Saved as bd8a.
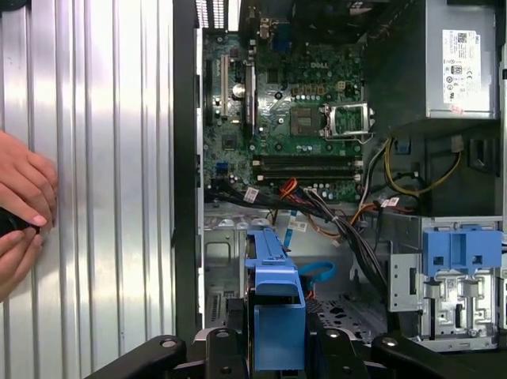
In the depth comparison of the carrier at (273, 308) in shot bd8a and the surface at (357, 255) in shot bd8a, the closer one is the carrier at (273, 308) in shot bd8a.
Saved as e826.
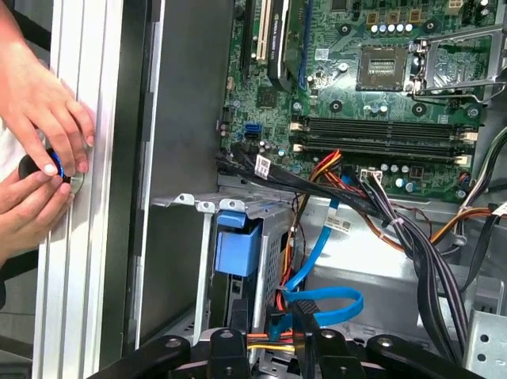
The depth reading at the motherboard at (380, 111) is 29.6 centimeters.
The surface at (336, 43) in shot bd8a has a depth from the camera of 42.8 centimeters.
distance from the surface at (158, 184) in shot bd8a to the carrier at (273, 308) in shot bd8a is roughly 37.1 centimeters
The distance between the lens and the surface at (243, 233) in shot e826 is 20.0 centimeters.
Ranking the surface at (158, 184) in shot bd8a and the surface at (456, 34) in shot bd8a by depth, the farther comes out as the surface at (158, 184) in shot bd8a.
